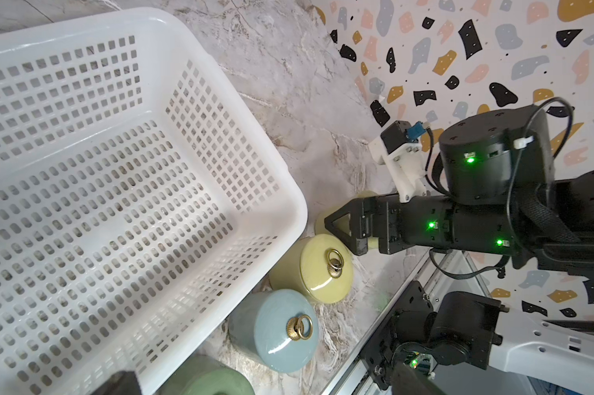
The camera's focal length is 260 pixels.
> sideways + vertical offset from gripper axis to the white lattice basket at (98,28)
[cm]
14.5 to the left and 13.2 up
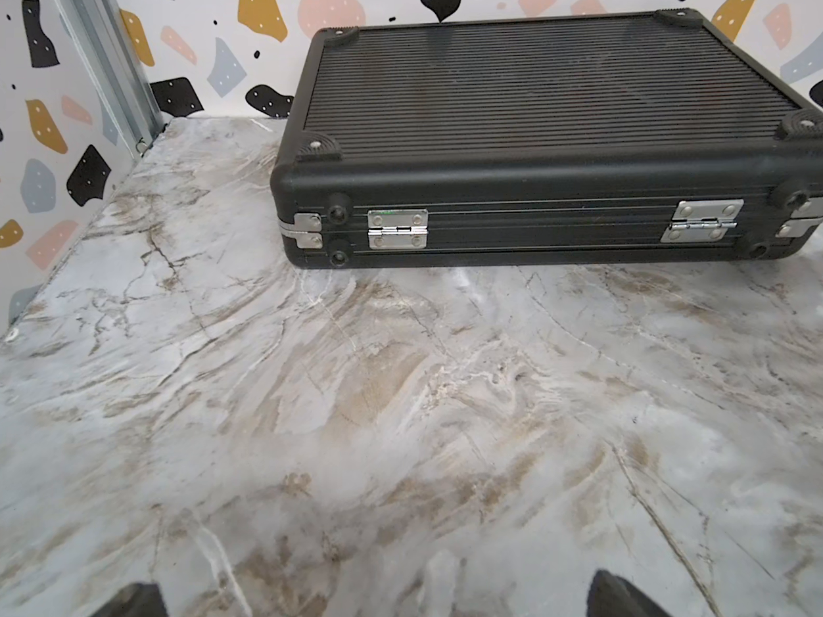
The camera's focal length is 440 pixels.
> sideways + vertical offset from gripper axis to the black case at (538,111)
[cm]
9.1 to the right and 8.8 up
